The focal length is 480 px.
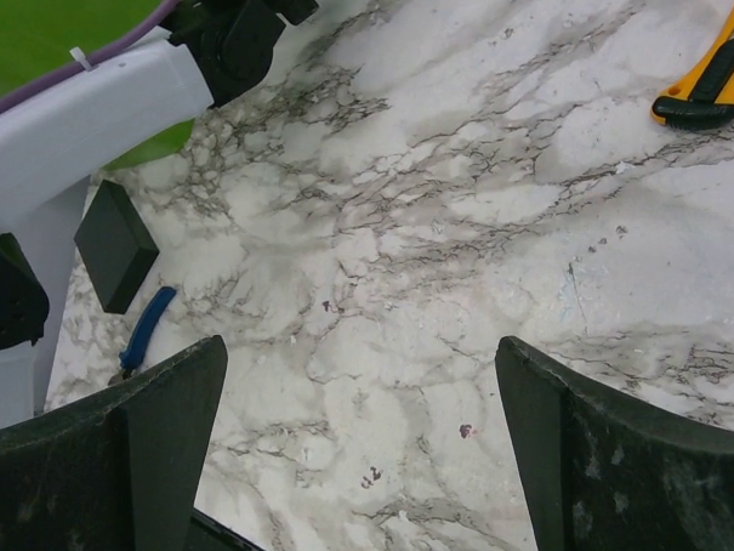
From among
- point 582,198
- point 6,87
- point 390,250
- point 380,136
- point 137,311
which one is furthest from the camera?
point 137,311

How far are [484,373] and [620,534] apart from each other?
236mm

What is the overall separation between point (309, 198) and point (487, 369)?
0.724 feet

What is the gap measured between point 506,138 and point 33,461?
31.5cm

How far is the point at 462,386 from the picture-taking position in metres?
0.31

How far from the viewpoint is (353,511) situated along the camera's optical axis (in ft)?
1.13

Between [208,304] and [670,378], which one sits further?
[208,304]

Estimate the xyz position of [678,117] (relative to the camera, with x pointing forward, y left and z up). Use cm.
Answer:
(24.8, -16.6, 8.4)

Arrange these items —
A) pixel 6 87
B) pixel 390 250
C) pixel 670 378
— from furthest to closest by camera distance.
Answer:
pixel 6 87 → pixel 390 250 → pixel 670 378

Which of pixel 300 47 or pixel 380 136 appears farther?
pixel 300 47

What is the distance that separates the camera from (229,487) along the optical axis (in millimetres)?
427

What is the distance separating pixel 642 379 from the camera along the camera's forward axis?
25.0 centimetres

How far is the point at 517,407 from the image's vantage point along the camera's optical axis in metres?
0.12

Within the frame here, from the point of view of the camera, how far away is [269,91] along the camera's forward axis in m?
0.49

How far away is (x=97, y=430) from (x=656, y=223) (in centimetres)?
27.8

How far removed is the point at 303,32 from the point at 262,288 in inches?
10.12

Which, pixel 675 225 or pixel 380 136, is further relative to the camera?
pixel 380 136

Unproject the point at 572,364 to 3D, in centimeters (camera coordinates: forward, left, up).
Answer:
(27.3, -12.0, -5.2)

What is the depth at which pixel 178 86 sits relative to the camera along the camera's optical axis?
1.129 feet

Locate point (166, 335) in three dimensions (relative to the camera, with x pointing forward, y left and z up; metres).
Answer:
(0.529, 0.222, -0.067)

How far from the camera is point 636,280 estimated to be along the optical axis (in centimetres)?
26.0

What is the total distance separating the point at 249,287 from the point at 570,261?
0.963 ft

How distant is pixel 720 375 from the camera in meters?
0.23
